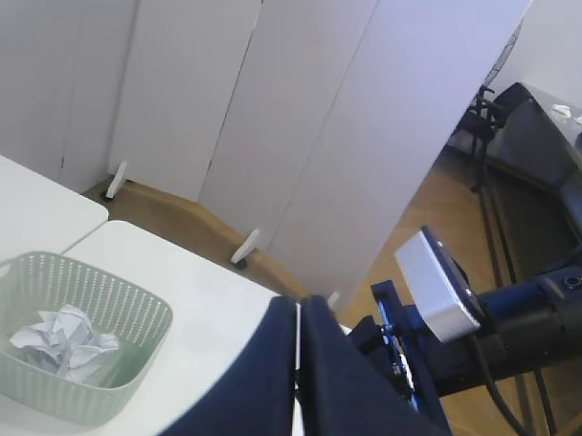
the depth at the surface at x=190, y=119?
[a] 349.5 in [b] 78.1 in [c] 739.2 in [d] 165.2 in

b

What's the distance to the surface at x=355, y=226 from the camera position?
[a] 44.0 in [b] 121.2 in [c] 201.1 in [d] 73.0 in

d

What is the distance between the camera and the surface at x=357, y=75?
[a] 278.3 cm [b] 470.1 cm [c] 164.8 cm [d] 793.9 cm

c

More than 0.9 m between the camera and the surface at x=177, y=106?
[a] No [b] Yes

b

